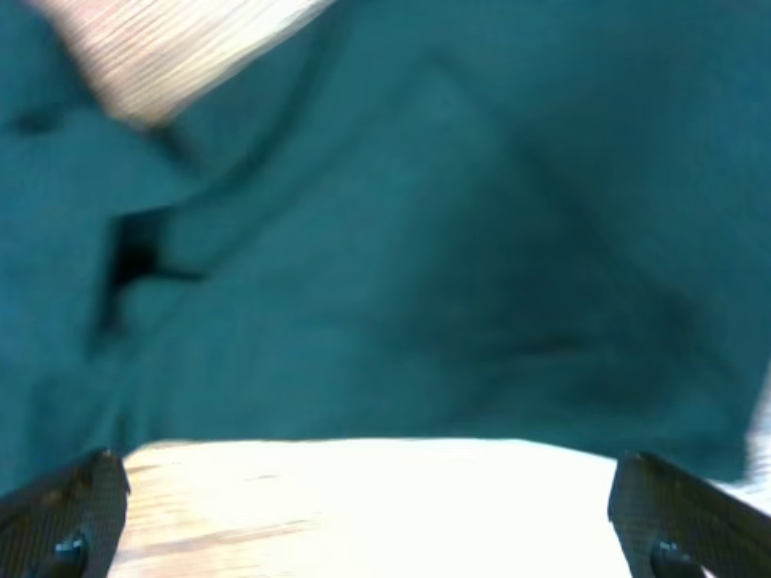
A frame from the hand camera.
Measured from the camera, the cloth seen at (456, 235) is 263 millimeters away.
Seen from the wrist camera, the cloth seen at (456, 235) is offset from the fingertips by 44 millimeters to the right.
